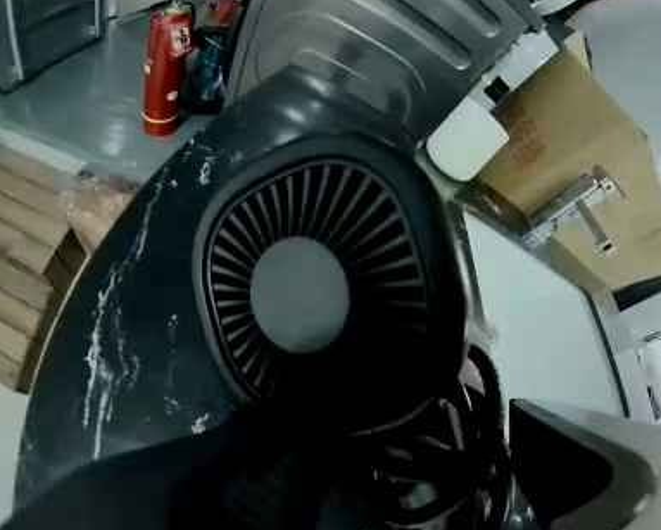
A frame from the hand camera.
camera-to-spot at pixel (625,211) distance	31.1 centimetres.
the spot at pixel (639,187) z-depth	26.1 centimetres.
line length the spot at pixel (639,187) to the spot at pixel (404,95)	54.7 centimetres.
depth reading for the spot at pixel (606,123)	28.4 centimetres.
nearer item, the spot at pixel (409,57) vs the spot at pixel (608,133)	The spot at pixel (608,133).
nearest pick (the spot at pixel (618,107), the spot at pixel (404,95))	The spot at pixel (618,107).
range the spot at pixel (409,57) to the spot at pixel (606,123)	43.0 centimetres.
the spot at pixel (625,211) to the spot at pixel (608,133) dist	17.4 centimetres.
